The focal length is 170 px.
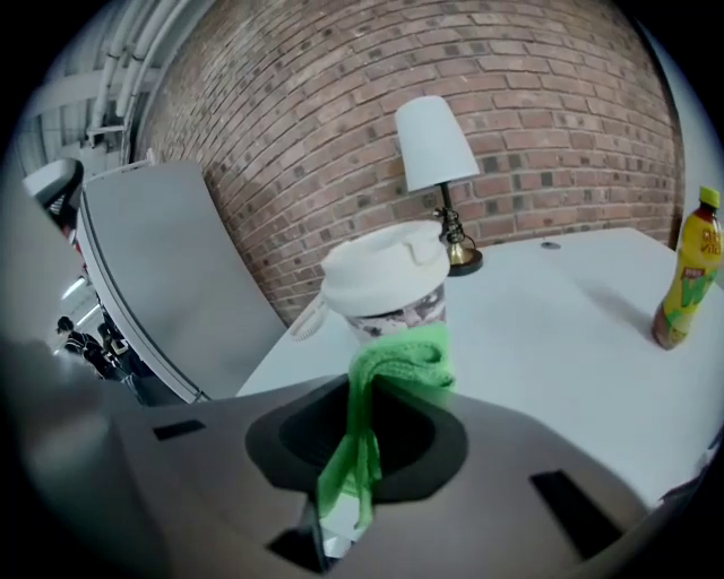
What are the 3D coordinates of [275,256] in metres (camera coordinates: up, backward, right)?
(0.148, -0.708, -0.397)

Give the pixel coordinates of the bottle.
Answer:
(690, 276)

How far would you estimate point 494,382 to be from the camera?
16.1 centimetres

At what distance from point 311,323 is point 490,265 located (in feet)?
1.562

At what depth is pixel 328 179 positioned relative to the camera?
1.568 feet

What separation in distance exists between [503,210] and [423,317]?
1.724 ft

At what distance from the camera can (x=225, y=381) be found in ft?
1.688

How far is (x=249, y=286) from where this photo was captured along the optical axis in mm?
707

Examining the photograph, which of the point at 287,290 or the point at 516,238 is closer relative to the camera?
the point at 516,238

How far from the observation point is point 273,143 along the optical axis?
17.32 inches

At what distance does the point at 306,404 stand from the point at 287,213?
66.8 cm

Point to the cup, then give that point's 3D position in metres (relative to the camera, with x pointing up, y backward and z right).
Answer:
[387, 285], at (0.002, -0.083, 0.011)

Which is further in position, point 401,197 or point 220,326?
point 220,326

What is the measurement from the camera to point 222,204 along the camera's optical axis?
24.68 inches

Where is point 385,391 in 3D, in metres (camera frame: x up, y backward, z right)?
(-0.057, -0.085, 0.012)

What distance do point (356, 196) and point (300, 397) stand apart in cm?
53.9

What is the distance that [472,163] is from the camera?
0.248 meters

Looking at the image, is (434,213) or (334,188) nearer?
(434,213)

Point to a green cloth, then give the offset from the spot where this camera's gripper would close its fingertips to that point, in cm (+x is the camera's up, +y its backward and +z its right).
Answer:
(394, 368), offset (0.3, 0.5, 2.6)

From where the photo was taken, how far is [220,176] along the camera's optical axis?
55.1 cm
